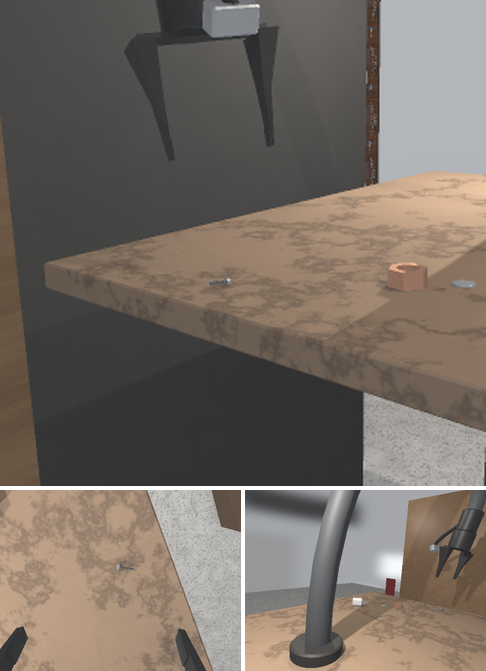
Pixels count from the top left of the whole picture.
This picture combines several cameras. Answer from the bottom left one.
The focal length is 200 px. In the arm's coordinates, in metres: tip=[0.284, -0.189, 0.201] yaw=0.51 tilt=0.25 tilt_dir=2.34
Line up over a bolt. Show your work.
Bolt: pixel (119, 566)
Going straight down, the gripper lands at: (117, 569)
Error right in the image ≈ 0.003 m
Error up in the image ≈ 0.005 m
Image right, in the arm's axes = (cos(yaw), sin(yaw)) = (cos(0.51), sin(0.51)) = (0.873, 0.488)
Image up, in the arm's axes = (-sin(yaw), cos(yaw)) = (-0.488, 0.873)
Move = error right × image right + error up × image up = 0.003 × (0.873, 0.488) + 0.005 × (-0.488, 0.873) = (0.000, 0.006) m
Goal = tip + move = (0.284, -0.189) + (0.000, 0.006) = (0.284, -0.183) m
Distance to move = √(0.000² + 0.006²) = 0.006 m
Lined up to begin with (within 0.02 m)? 0.006 < 0.02, so yes
